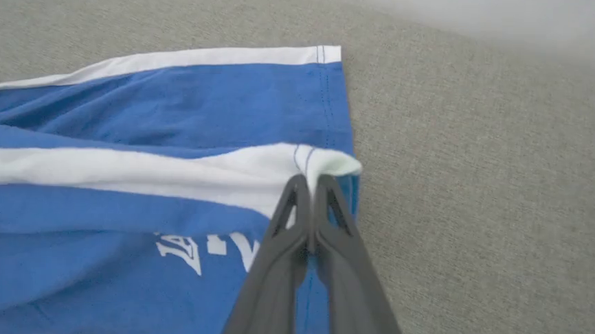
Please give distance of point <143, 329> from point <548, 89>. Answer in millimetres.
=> 281 millimetres
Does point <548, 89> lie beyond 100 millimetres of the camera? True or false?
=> true
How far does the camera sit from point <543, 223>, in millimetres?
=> 175 millimetres
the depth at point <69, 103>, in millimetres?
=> 228 millimetres
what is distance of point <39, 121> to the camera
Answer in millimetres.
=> 224 millimetres
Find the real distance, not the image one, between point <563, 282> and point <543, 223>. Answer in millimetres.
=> 31 millimetres
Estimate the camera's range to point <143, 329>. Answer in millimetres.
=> 166 millimetres
